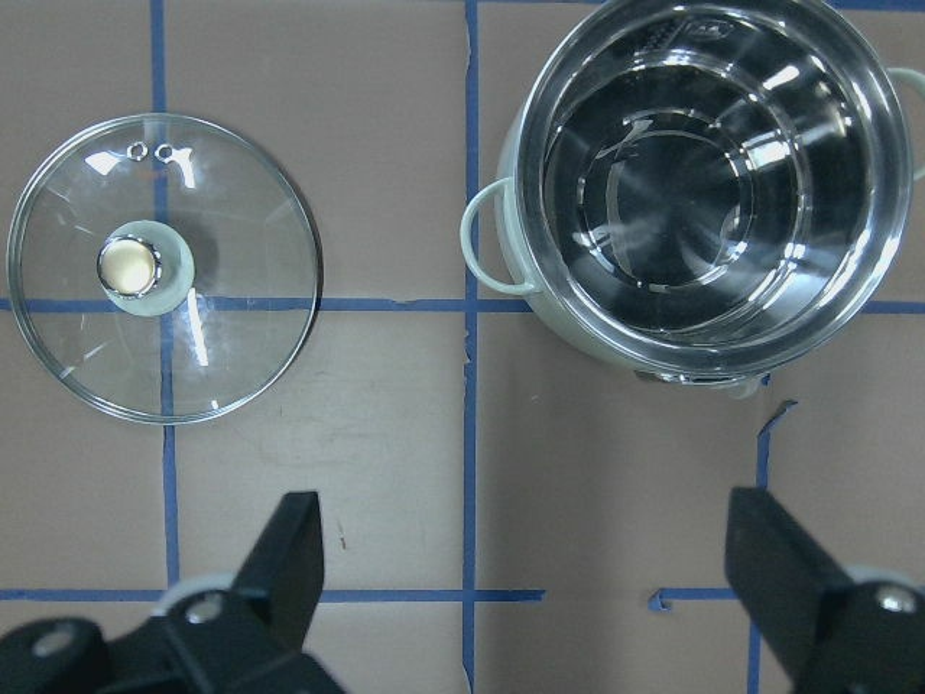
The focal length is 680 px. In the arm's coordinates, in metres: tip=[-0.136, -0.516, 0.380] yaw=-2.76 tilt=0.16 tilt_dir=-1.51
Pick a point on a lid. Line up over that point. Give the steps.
Lid: at (165, 253)
Spot straight below the gripper: (476, 368)
Offset right in the image ~ -0.219 m
Offset up in the image ~ 0.090 m
Image right, in the arm's axes = (cos(yaw), sin(yaw)) = (cos(-2.76), sin(-2.76)) = (-0.928, -0.372)
Image up, in the arm's axes = (-sin(yaw), cos(yaw)) = (0.372, -0.928)
Move = offset right * image right + offset up * image up = -0.219 * (-0.928, -0.372) + 0.090 * (0.372, -0.928) = (0.237, -0.002) m
Goal = tip + move = (-0.136, -0.516) + (0.237, -0.002) = (0.101, -0.518) m
Distance to move = sqrt(0.237**2 + (-0.002)**2) = 0.237 m
Lined up already (within 0.02 m)? 0.237 >= 0.02, so no
